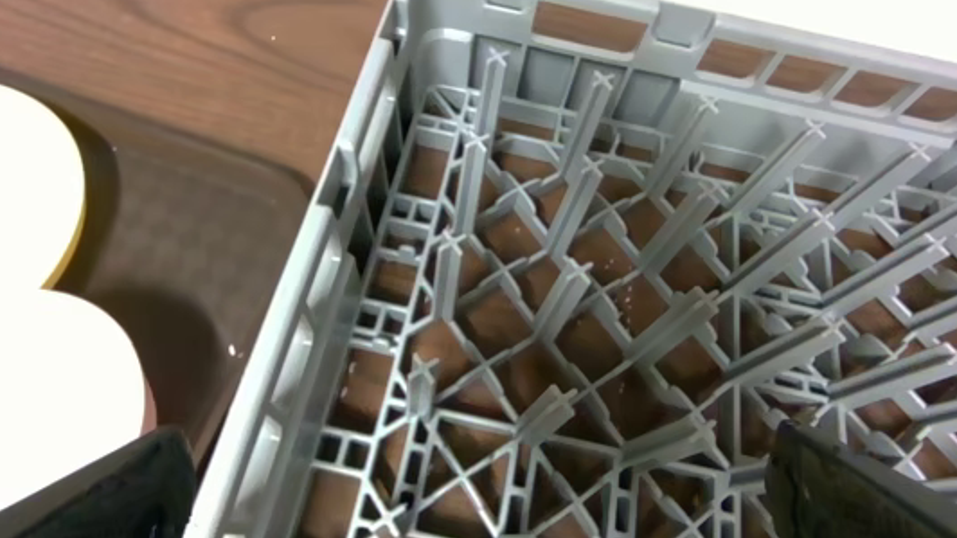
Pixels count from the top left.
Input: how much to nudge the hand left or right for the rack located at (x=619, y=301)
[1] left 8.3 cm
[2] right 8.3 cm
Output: [2]
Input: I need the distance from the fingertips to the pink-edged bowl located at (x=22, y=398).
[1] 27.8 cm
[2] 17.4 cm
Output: [1]
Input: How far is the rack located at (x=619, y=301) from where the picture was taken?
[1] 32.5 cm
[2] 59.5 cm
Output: [1]
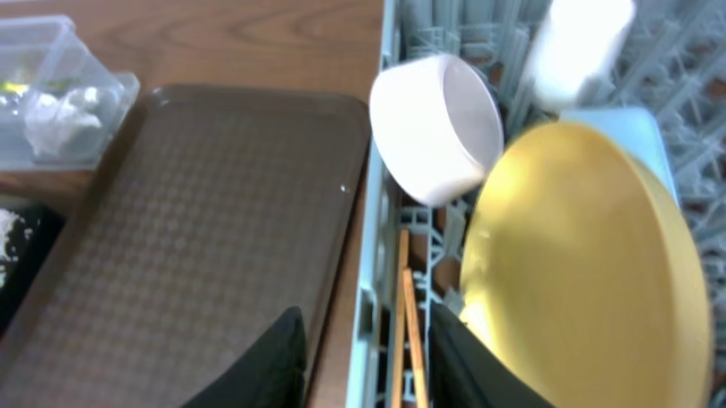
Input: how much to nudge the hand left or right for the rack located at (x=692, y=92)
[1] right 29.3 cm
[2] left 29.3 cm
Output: [1]
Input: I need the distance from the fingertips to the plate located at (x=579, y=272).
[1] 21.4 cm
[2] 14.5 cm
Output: [2]
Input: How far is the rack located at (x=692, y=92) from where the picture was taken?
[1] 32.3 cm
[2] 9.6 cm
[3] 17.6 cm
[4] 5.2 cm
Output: [1]
